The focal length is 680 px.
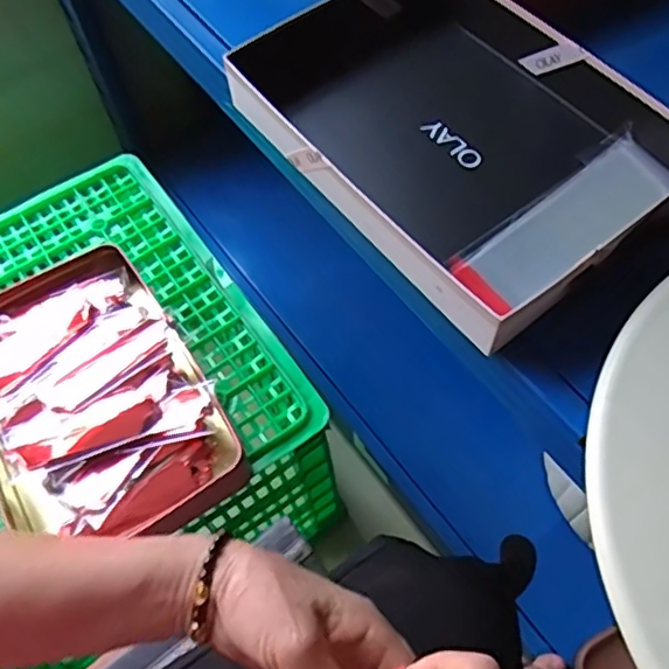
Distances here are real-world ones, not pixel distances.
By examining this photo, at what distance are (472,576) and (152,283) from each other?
0.481 metres

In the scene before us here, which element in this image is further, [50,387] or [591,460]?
[50,387]

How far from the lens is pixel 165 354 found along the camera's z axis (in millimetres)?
658

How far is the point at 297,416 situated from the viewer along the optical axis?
0.695 metres

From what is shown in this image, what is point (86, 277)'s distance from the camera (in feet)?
2.428

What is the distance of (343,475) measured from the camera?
3.187ft

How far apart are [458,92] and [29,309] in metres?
0.490

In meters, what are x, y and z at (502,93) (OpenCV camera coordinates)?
(0.144, -0.206, 0.577)

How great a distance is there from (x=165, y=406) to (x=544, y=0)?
492mm

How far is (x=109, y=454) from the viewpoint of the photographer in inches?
24.82

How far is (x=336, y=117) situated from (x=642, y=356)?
315 mm

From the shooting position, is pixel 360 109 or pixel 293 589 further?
pixel 360 109

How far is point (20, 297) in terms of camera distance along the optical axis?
0.728m

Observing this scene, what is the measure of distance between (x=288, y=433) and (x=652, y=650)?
1.270 feet

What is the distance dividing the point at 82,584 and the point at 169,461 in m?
0.308

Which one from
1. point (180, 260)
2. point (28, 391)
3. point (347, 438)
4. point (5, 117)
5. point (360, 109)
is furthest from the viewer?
point (5, 117)

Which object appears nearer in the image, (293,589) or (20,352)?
(293,589)

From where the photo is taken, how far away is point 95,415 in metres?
0.651

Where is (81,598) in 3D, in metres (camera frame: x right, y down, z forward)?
(-0.122, 0.127, 0.337)

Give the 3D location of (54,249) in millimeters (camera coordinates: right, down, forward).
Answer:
(-332, -101, 816)

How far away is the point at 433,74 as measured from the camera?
0.587 m

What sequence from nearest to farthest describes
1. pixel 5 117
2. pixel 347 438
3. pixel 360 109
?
pixel 360 109 < pixel 347 438 < pixel 5 117

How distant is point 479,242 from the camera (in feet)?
1.585
